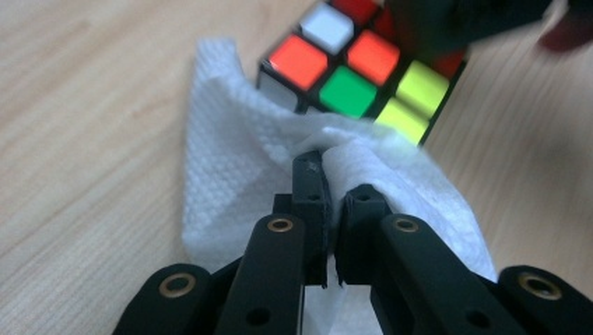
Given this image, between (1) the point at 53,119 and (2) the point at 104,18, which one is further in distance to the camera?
(2) the point at 104,18

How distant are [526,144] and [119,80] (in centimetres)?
21.8

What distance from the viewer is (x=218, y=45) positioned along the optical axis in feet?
0.482

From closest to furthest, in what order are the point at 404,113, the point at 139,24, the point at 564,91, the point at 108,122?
the point at 404,113 → the point at 108,122 → the point at 139,24 → the point at 564,91

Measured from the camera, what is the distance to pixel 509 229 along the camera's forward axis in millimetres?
148

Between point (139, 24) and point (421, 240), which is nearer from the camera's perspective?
point (421, 240)

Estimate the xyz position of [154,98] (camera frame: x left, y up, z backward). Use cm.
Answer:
(6.9, 3.4, -14.6)

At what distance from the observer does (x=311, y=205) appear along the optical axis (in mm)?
72

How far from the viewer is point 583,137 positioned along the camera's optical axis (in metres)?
0.177

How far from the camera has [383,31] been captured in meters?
0.106

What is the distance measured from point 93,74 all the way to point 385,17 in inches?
5.36

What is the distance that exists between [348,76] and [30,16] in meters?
0.168

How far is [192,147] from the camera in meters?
0.124

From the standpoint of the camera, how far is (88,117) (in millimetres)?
138

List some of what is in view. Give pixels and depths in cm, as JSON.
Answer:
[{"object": "cube", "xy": [350, 77], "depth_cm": 9.7}, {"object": "wipe", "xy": [231, 161], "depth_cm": 12.0}]

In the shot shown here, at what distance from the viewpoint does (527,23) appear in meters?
0.084

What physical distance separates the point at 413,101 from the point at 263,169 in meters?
0.058

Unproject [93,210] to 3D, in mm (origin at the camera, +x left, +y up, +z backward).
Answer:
(84, -17, -124)
